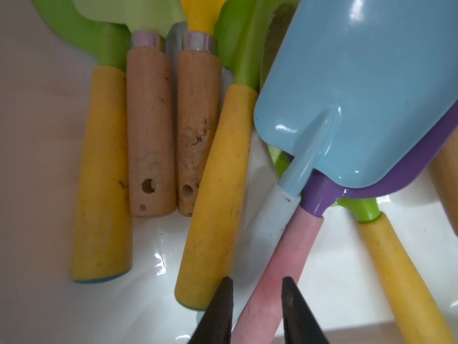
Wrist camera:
When the yellow handle @ (103, 233) is dragged toward the photo's centre, which side of it leads, right or left? -> Right.
To push the yellow handle @ (103, 233) off the farther of the photo's left and right edges, which side of it do I poke, left or right? -> Left.
